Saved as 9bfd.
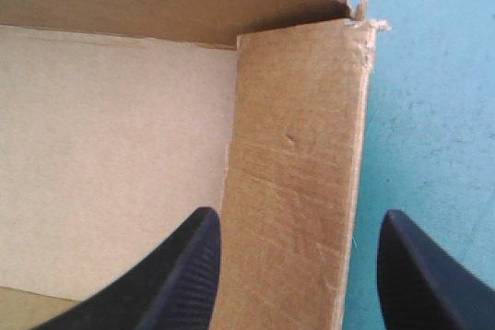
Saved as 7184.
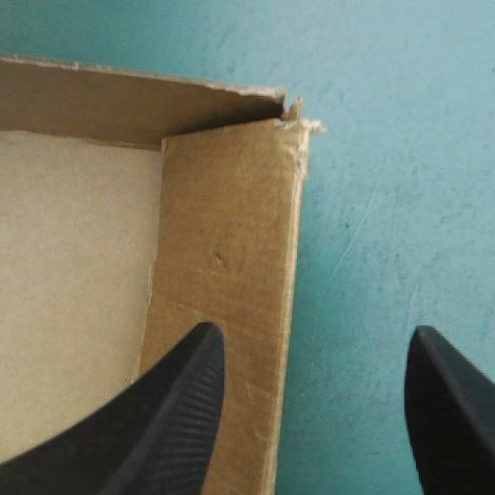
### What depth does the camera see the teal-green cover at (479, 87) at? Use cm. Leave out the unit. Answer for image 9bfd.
27.3

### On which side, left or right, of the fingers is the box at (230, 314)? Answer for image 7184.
left

